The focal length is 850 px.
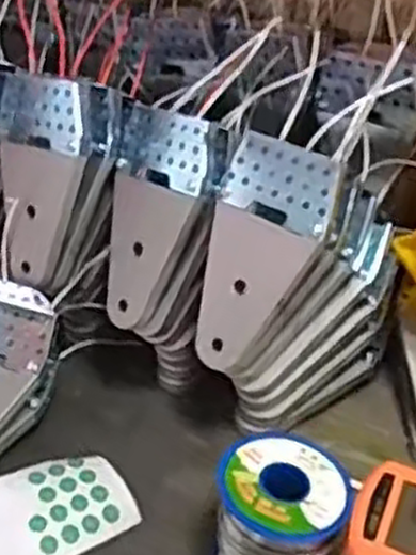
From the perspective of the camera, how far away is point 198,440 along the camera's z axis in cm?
55.2

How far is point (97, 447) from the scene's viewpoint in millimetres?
536

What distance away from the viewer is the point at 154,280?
20.46 inches

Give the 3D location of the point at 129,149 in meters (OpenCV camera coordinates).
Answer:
(-0.050, -0.081, 0.532)

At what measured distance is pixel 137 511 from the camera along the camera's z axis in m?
0.495

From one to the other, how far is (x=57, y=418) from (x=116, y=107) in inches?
7.96

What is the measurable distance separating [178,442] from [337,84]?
25.7 cm

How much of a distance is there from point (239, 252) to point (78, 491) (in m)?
0.163

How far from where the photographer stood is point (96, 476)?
1.641 feet

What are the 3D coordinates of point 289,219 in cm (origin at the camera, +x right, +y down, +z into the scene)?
(4.5, -3.4, 48.5)

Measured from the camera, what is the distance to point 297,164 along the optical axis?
0.478 m

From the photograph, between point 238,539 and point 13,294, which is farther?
point 13,294

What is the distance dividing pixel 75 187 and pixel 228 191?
0.314 ft

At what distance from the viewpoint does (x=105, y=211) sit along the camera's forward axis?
54.5cm

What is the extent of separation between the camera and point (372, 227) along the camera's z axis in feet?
1.751

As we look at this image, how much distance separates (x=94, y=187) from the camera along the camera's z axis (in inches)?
20.86

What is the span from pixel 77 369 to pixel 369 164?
0.238 m

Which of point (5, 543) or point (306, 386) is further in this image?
point (306, 386)

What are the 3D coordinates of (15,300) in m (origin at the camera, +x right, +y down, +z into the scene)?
(-0.125, 0.015, 0.544)
